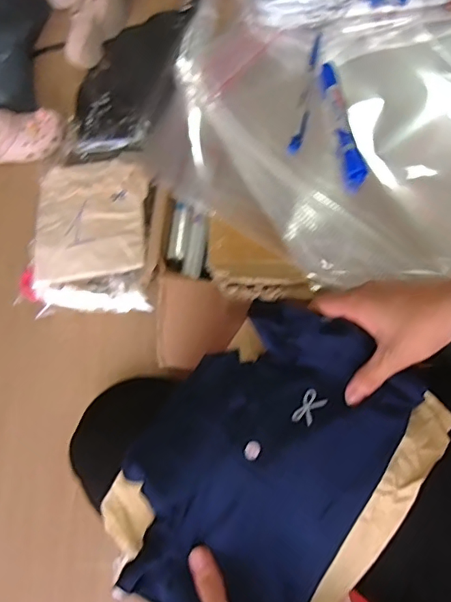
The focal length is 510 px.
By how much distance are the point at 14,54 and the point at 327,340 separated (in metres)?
1.041

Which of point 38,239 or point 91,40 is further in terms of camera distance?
point 91,40

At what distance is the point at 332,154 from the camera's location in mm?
509

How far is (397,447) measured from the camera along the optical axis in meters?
0.427

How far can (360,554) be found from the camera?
42.3cm

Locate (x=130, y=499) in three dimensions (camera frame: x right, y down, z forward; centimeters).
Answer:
(-8.3, 17.4, 46.4)

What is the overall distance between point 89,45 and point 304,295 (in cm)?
95.4

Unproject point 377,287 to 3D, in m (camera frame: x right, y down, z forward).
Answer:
(0.125, -0.012, 0.418)

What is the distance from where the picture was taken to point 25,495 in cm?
101.0

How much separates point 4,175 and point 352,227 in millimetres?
868

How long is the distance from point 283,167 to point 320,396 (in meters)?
0.221

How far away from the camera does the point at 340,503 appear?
0.419m

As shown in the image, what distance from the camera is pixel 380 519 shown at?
0.420m

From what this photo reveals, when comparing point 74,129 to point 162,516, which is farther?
point 74,129

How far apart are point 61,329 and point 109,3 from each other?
73.7 cm

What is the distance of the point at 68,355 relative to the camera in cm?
103.9

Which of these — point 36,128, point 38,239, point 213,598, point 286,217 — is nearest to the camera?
point 213,598

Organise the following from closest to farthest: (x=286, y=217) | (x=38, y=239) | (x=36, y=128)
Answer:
1. (x=286, y=217)
2. (x=38, y=239)
3. (x=36, y=128)

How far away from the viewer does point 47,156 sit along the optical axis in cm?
109.2

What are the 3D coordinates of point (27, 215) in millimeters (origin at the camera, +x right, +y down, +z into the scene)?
(-420, -183, 1092)

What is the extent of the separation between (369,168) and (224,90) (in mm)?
163

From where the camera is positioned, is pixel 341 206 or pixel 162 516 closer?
pixel 162 516

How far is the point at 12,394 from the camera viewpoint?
1046 millimetres
